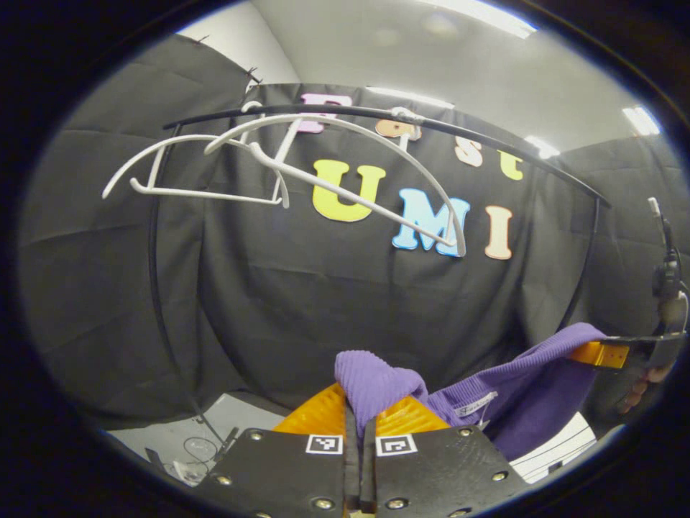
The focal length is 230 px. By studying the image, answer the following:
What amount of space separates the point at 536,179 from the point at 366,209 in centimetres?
110.6

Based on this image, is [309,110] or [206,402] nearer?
[309,110]

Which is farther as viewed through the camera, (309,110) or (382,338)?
(382,338)

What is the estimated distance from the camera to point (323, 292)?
950 millimetres

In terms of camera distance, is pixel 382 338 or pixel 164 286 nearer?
pixel 164 286

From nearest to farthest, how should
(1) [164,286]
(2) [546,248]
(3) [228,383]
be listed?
1. (1) [164,286]
2. (2) [546,248]
3. (3) [228,383]

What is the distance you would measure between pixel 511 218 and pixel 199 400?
1947 mm

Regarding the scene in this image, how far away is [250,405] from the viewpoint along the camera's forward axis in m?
0.901

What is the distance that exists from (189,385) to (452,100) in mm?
3950

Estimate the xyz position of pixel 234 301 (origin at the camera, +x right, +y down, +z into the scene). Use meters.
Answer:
(-0.496, 0.211, 0.926)

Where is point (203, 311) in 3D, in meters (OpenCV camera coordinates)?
(-0.678, 0.283, 0.918)

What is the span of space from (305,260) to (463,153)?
100.7cm

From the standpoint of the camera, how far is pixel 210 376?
86.8 cm

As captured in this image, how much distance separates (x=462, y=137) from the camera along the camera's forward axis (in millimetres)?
251

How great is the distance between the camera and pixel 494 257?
3.174ft

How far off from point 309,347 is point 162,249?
78.7cm

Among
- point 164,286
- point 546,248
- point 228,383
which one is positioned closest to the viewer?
point 164,286

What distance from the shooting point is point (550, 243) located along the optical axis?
806 mm

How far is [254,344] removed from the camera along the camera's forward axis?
3.072 ft

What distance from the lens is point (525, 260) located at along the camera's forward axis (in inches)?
36.87

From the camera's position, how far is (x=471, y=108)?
81.15 inches

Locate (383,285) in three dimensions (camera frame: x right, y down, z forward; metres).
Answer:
(0.163, 0.130, 0.956)

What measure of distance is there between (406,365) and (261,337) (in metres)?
0.696
